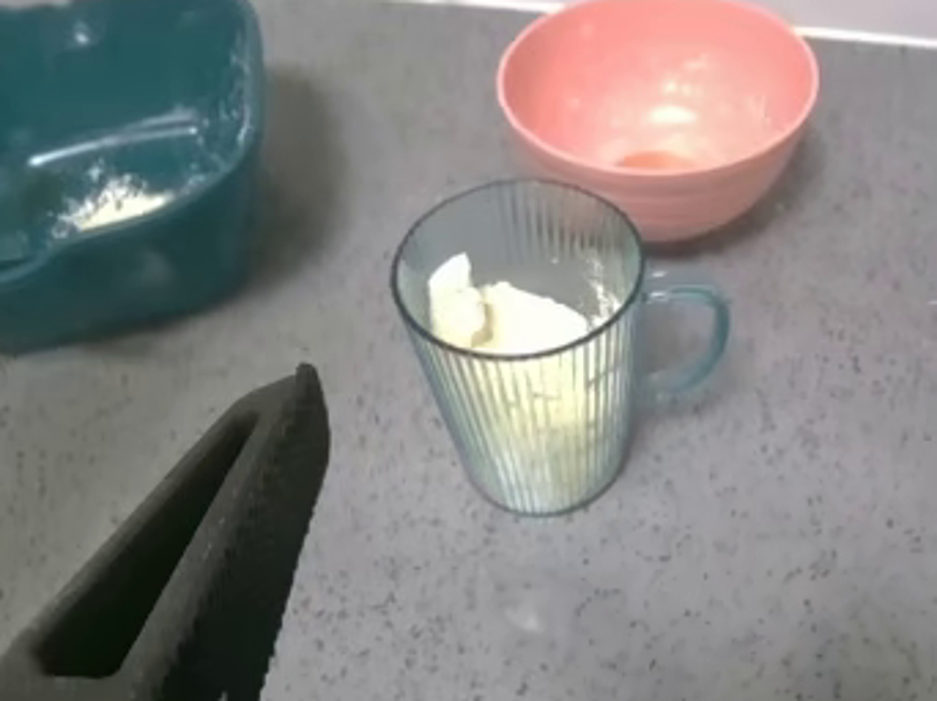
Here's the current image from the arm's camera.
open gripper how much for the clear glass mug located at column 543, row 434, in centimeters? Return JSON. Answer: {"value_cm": 10.6}
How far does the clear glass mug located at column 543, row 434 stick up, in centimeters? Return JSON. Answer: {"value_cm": 10.4}
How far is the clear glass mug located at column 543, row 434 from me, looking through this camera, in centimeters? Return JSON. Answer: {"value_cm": 31.3}
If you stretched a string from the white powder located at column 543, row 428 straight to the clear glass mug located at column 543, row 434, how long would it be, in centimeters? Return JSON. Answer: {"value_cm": 0.4}
